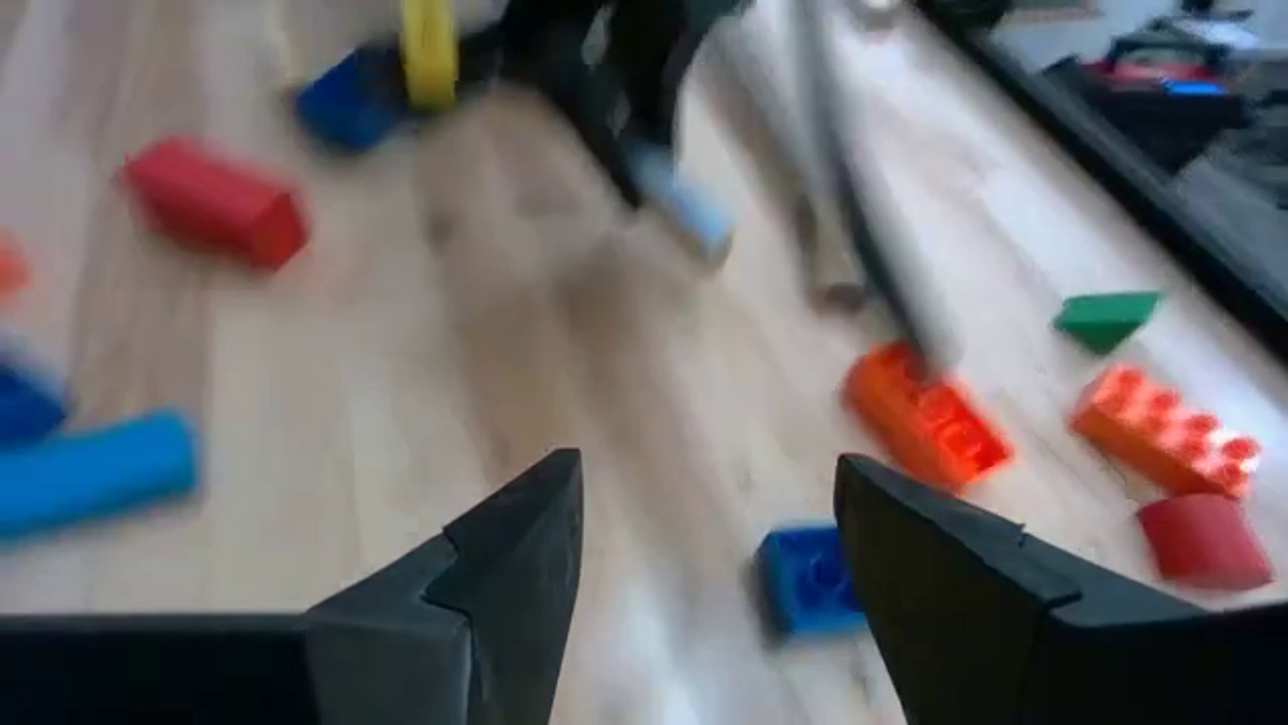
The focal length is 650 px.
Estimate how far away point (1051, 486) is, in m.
0.270
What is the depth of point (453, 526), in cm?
7.6
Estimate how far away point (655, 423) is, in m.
0.258
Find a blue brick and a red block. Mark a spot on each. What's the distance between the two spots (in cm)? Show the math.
Blue brick: pixel (801, 564), depth ≈ 21.0 cm
Red block: pixel (212, 202), depth ≈ 24.9 cm
Gap across the image ≈ 25.3 cm
Depth gap = 24.9 − 21.0 = 3.9 cm
Total distance = √(gap across the image² + depth gap²) = √(25.3² + 3.9²) = 25.6 cm
